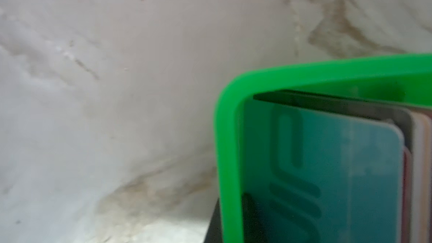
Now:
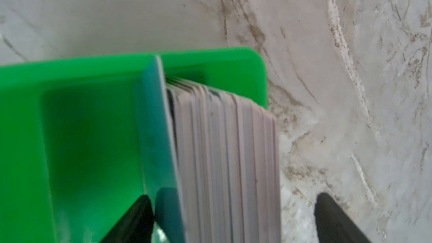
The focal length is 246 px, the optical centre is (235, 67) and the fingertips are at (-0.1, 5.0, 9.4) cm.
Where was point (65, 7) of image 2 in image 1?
[114, 17]
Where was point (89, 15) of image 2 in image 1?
[136, 19]
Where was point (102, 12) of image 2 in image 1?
[146, 13]
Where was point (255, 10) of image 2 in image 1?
out of view
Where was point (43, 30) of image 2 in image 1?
[101, 44]
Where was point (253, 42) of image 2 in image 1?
out of view
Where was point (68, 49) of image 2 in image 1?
[124, 57]
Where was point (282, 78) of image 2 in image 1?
[392, 33]
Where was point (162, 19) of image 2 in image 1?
[205, 2]
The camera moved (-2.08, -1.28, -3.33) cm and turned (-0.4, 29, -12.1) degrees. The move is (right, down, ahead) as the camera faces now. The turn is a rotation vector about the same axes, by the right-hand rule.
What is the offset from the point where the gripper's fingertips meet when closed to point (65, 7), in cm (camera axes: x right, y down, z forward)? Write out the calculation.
Same point in image 1: (114, 17)
Lens distortion: small
Corrected for the turn = (114, 17) rotated by (0.4, -29, 12.1) degrees = (-91, -68)
Disparity in x = -91 - 65 = -156 px
Pixels from centre = -91 - 235 = -326 px
Depth = (focal length * move right - pixels from centre * move ahead) / disparity = (246 * (-2.08) - (-326) * (-3.33)) / (-156) = (-511.68 - 1085.58) / (-156) = -1597.26 / (-156) = 10.2 cm
Right of the camera = (x - centre x) * depth / focal length = (65 - 235) * 10.2 / 246 = -7.0 cm
Down from the camera = (y - centre y) * depth / focal length = (7 - 67) * 10.2 / 246 = -2.5 cm
Offset = (right, down, depth) - fingertips = (-7.0, -2.5, 10.2) - (-0.1, 5.0, 9.4) = (-6.9, -7.5, 0.8) cm
Between the fingers? no
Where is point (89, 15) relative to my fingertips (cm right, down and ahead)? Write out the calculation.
Same point in image 1: (136, 19)
Lens distortion: small
Corrected for the turn = (136, 19) rotated by (0.4, -29, 12.1) degrees = (-45, -51)
Disparity in x = -45 - 89 = -134 px
Pixels from centre = -45 - 235 = -280 px
Depth = (focal length * move right - pixels from centre * move ahead) / disparity = (246 * (-2.08) - (-280) * (-3.33)) / (-134) = (-511.68 - 932.4) / (-134) = -1444.08 / (-134) = 10.8 cm
Right of the camera = (x - centre x) * depth / focal length = (89 - 235) * 10.8 / 246 = -6.4 cm
Down from the camera = (y - centre y) * depth / focal length = (15 - 67) * 10.8 / 246 = -2.3 cm
Offset = (right, down, depth) - fingertips = (-6.4, -2.3, 10.8) - (-0.1, 5.0, 9.4) = (-6.3, -7.3, 1.4) cm
Between the fingers? no
